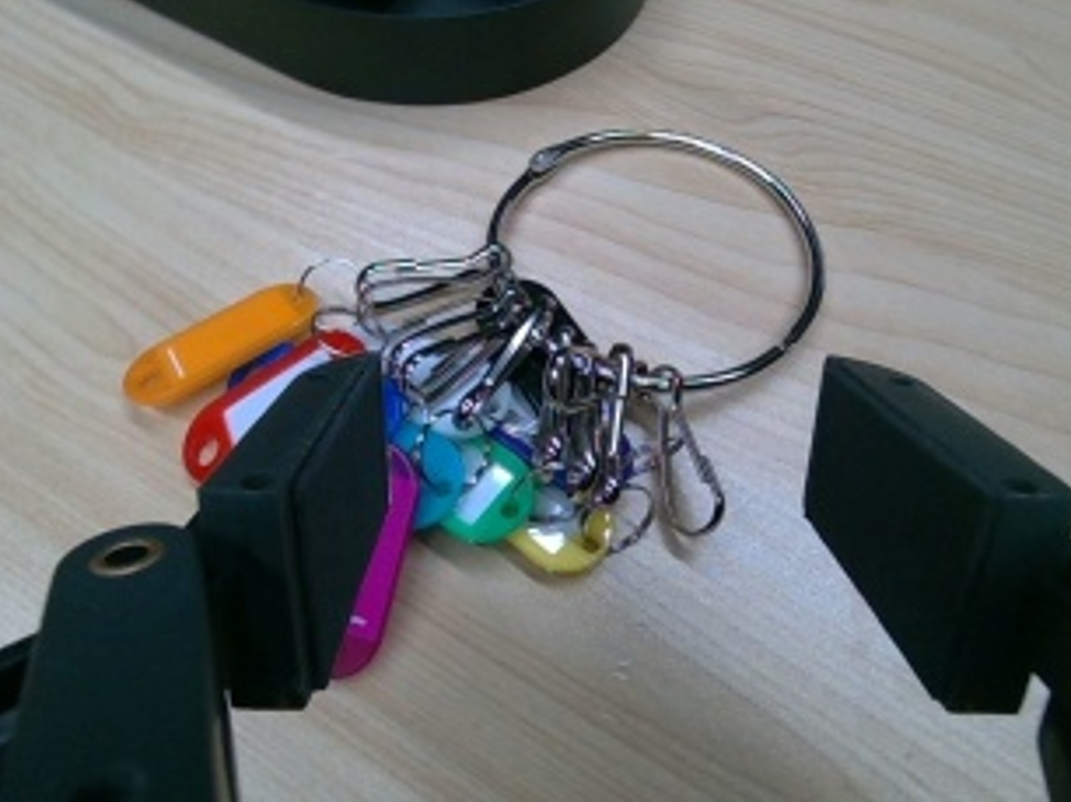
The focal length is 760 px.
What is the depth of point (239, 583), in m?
0.071
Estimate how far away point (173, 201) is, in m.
0.204
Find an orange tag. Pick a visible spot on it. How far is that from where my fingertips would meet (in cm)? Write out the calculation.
Where the fingertips would meet: at (597, 426), depth ≈ 11.2 cm
Orange tag: at (267, 320), depth ≈ 17.8 cm
Ahead = object depth − fingertip depth = 17.8 − 11.2 = 6.6 cm
Right of the fingertips ≈ -7.2 cm
Down from the fingertips ≈ -2.1 cm
Total distance = √(ahead² + right² + down²) = √(6.6² + (-7.2)² + (-2.1)²) = 10.0 cm
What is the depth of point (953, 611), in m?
0.072
